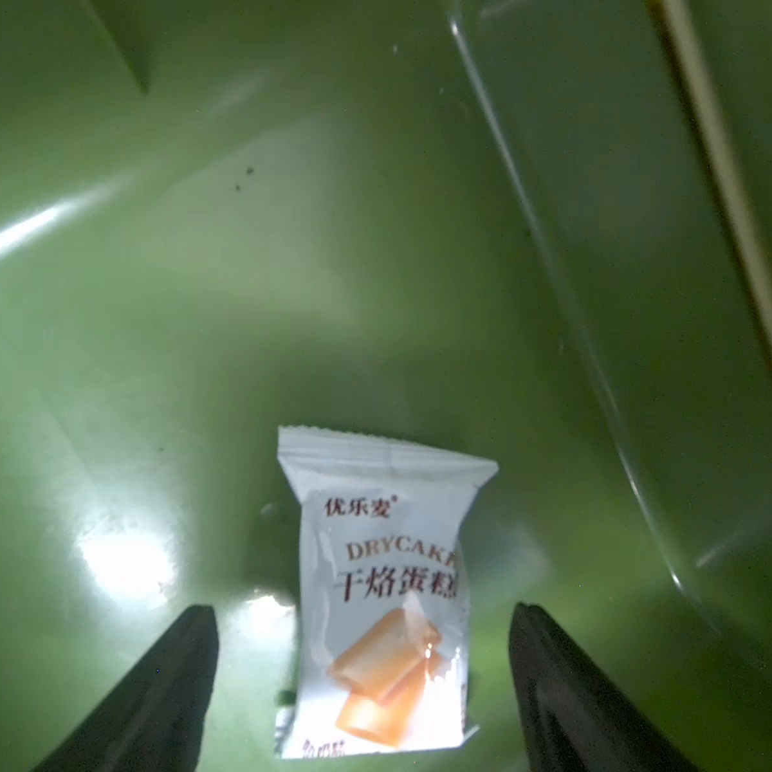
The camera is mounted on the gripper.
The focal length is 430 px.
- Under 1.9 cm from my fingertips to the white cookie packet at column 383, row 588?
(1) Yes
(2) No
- 1
